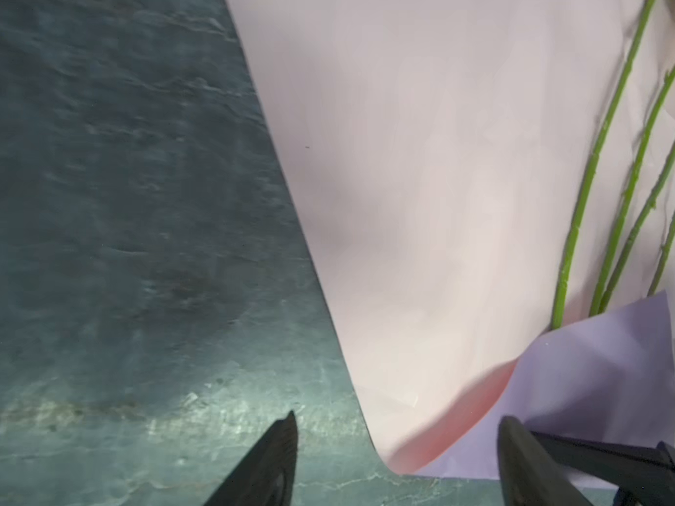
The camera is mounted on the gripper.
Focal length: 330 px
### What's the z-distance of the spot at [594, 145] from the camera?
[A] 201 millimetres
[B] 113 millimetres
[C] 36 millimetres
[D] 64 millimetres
A

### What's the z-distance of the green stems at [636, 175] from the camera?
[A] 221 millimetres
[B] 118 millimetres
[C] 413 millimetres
A

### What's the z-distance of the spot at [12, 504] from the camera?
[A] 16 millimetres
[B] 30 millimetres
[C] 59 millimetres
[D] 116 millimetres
D

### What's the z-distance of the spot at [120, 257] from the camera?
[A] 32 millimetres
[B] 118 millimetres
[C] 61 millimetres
B

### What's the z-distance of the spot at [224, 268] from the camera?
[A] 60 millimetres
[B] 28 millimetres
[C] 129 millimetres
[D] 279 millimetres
C

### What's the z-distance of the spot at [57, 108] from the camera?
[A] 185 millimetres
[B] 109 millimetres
B

